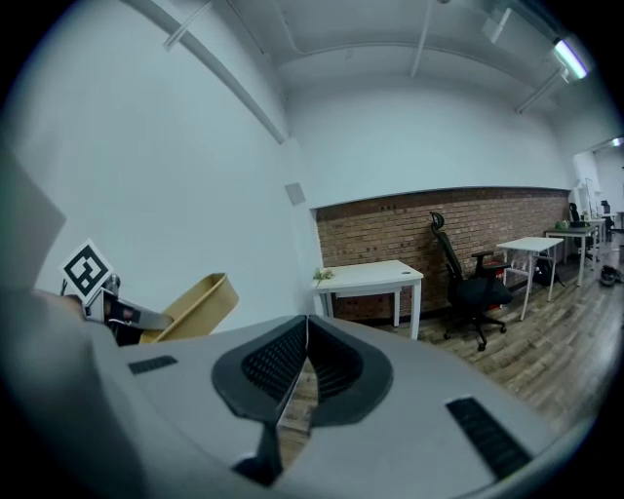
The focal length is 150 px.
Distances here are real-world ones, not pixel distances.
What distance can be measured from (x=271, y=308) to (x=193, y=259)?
0.567m

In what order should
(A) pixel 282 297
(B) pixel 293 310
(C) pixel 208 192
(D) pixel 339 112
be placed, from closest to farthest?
1. (C) pixel 208 192
2. (A) pixel 282 297
3. (B) pixel 293 310
4. (D) pixel 339 112

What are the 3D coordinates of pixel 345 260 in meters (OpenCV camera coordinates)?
(0.379, 0.143, 1.568)

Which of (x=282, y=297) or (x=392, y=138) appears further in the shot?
(x=392, y=138)

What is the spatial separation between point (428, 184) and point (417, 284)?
3.305 feet

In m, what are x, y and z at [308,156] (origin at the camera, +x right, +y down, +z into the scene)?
(-0.022, -0.969, 1.416)

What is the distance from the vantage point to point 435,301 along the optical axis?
1.320 meters

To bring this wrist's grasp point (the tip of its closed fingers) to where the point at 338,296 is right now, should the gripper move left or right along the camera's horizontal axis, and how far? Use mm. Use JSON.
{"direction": "right", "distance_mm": 226}

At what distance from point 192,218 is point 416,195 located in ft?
6.012

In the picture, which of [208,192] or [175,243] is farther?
[208,192]

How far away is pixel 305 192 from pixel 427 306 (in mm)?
1838

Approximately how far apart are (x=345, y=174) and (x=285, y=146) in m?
0.688

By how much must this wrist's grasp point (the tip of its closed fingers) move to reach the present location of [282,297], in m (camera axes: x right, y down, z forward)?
(-0.196, 0.306, 0.903)

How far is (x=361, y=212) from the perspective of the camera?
1.491m

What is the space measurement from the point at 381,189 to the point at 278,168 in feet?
3.267

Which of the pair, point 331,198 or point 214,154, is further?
point 331,198

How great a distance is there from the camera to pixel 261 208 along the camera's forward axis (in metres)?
0.920

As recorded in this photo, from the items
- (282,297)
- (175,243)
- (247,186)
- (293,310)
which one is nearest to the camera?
(175,243)

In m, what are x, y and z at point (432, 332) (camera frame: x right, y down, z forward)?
(1.248, 0.876, 1.127)

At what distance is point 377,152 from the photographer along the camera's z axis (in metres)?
1.247

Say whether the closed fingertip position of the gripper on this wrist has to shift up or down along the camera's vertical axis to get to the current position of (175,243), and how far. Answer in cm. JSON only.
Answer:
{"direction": "up", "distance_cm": 6.7}

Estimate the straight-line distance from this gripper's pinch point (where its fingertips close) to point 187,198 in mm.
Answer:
585

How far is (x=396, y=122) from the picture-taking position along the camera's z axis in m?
1.157

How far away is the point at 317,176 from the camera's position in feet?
4.641

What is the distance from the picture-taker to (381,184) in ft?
4.186

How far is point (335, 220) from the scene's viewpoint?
1570mm

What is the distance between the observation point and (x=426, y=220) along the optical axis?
130.6cm
